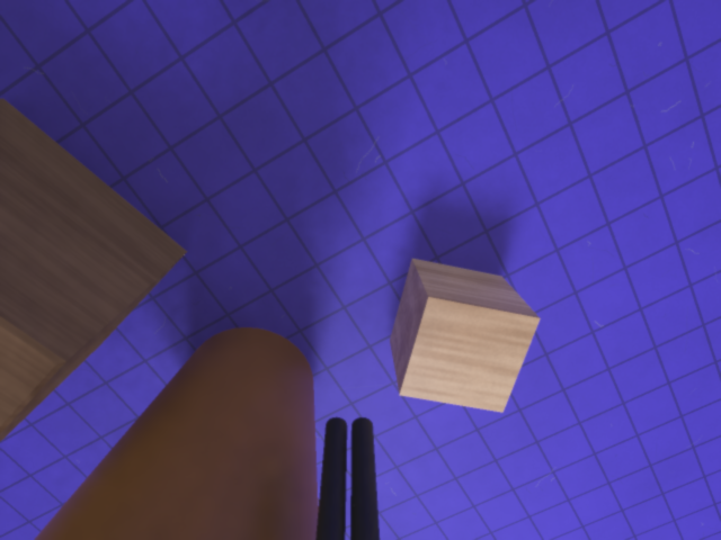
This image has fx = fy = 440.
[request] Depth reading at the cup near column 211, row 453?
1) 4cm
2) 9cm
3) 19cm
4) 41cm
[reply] 2
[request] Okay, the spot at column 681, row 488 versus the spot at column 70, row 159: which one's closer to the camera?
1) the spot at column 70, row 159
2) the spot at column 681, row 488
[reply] 1
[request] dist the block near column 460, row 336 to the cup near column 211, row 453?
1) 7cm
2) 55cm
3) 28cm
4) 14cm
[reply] 1
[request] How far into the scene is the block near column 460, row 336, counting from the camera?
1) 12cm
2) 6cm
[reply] 1
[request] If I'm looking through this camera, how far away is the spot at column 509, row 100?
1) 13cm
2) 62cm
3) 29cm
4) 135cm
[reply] 1
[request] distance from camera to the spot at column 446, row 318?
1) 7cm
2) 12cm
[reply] 2
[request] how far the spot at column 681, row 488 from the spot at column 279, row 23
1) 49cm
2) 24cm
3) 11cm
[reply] 2
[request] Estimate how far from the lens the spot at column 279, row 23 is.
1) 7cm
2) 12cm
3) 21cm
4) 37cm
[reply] 2
